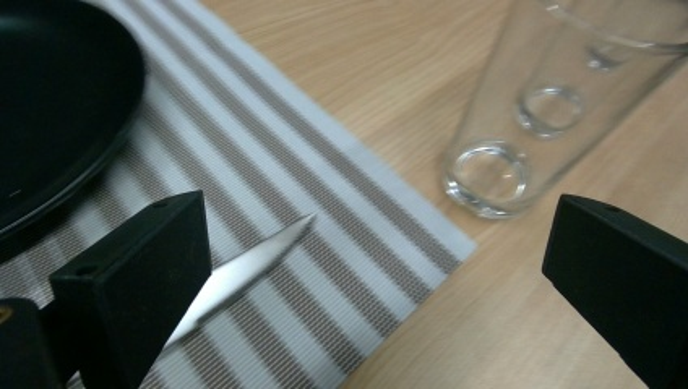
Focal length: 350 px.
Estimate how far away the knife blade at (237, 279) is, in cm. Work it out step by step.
Actual span ~ 1.5 cm
Opposite edges: (226, 265), (245, 289)
Apparent span = sqrt((245 - 226)**2 + (289 - 265)**2) = 31 px
Depth = focal length * actual span / apparent span = 350 * 1.5 / 31 = 16.9 cm
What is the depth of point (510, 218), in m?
0.19
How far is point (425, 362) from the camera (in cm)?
15.5
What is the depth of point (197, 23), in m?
0.28
